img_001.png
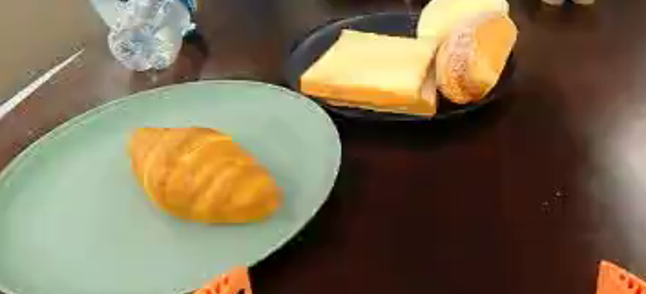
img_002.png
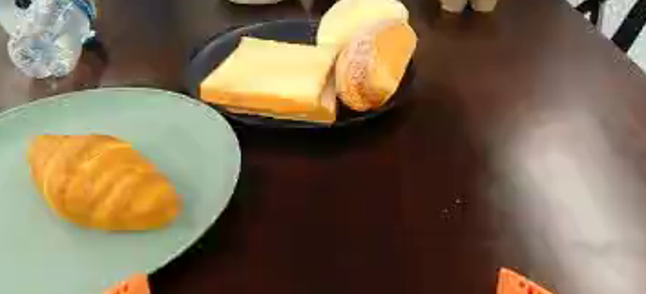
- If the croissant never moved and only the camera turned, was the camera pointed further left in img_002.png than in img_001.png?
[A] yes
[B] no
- B
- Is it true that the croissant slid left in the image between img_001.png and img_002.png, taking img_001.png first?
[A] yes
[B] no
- A
